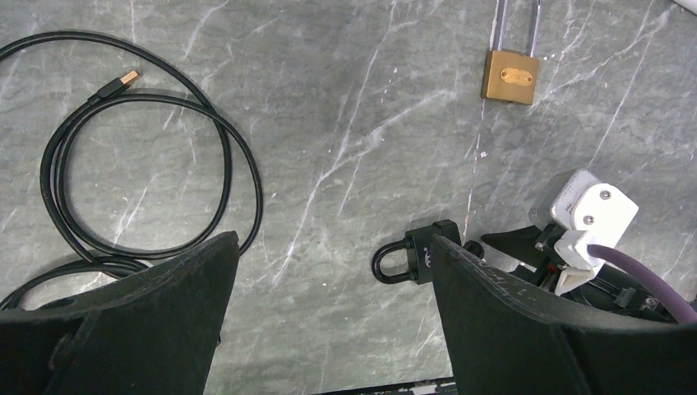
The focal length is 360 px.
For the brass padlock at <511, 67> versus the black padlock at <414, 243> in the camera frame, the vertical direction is up.
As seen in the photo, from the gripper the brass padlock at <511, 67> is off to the right.
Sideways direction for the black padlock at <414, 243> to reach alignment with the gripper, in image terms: left.
